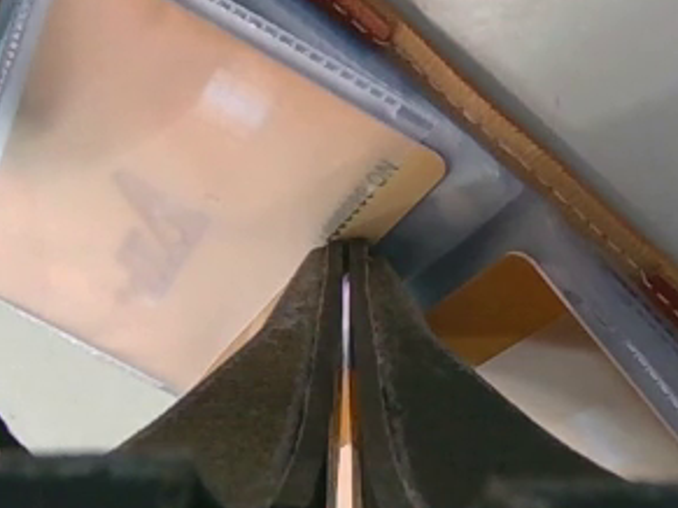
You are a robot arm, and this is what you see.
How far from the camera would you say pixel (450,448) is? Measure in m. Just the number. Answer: 0.079
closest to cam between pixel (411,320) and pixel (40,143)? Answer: pixel (411,320)
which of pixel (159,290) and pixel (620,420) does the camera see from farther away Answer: pixel (159,290)
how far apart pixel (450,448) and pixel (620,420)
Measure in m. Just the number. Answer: 0.057
